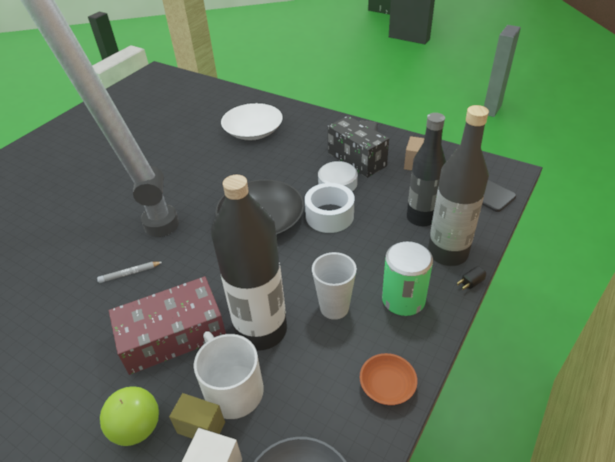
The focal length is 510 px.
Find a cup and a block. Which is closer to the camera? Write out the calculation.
Cup: at (334, 273), depth ≈ 85.8 cm
Block: at (196, 416), depth ≈ 69.0 cm
Comparison: 69.0 < 85.8
Closer: block
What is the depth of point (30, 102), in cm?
298.2
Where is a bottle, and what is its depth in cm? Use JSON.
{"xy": [427, 173], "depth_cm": 92.5}
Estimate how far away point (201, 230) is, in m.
1.035
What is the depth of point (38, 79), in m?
3.195
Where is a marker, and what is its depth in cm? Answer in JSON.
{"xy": [127, 272], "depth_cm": 94.7}
